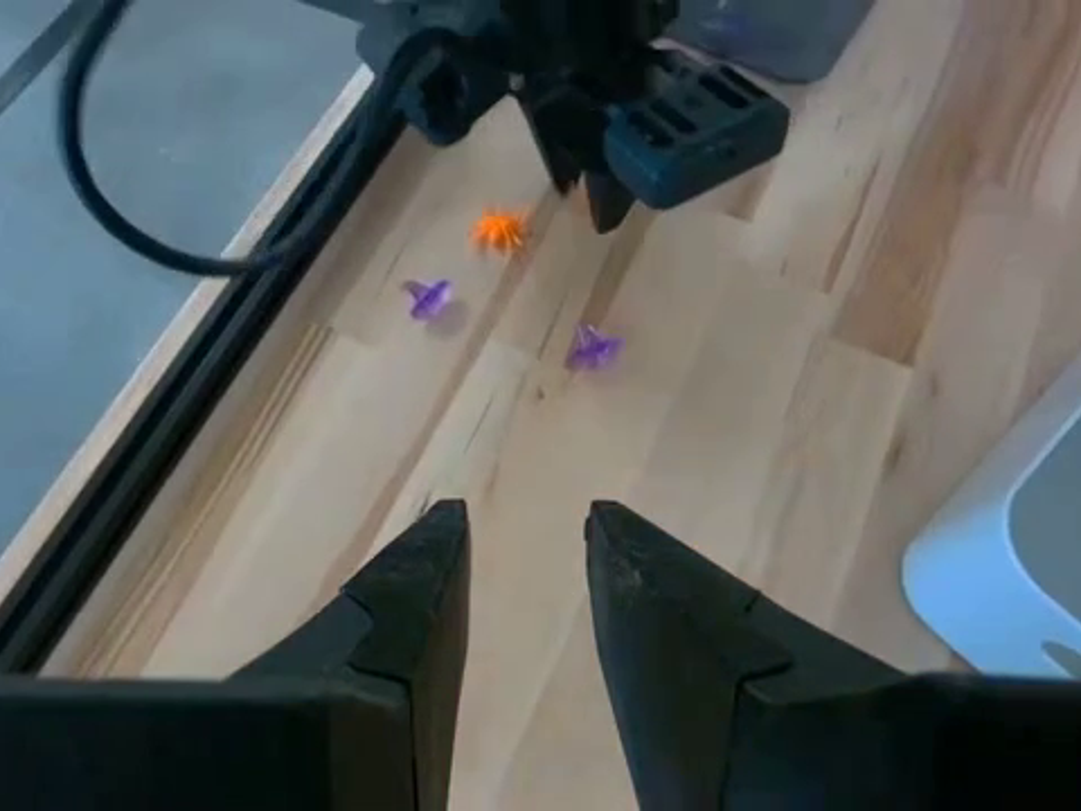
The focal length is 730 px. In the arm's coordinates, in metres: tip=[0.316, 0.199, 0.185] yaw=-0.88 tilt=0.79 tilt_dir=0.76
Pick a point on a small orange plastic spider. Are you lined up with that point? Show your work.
Small orange plastic spider: at (501, 228)
Going straight down, the gripper lands at: (535, 669)
Gap right in the picture ≈ -0.008 m
Gap up in the picture ≈ 0.202 m
Picture right, in the arm's axes = (cos(yaw), sin(yaw)) = (cos(-0.88), sin(-0.88)) = (0.637, -0.771)
Picture up, in the arm's axes = (-sin(yaw), cos(yaw)) = (0.771, 0.637)
Move = gap right × picture right + gap up × picture up = -0.008 × (0.637, -0.771) + 0.202 × (0.771, 0.637) = (0.151, 0.135) m
Goal = tip + move = (0.316, 0.199) + (0.151, 0.135) = (0.467, 0.334) m
Length of the move = √(0.151² + 0.135²) = 0.203 m
Lined up (within 0.02 m)? 0.203 ≥ 0.02, so no
